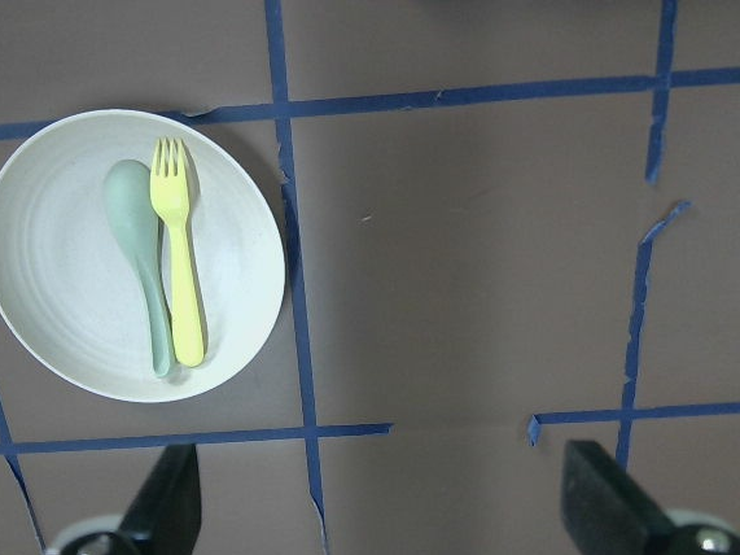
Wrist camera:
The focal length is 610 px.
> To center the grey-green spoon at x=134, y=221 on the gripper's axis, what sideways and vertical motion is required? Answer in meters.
0.149 m left; 0.046 m up
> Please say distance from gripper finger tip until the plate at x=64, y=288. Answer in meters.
0.338 m
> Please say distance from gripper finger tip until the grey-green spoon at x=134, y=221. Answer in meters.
0.294 m
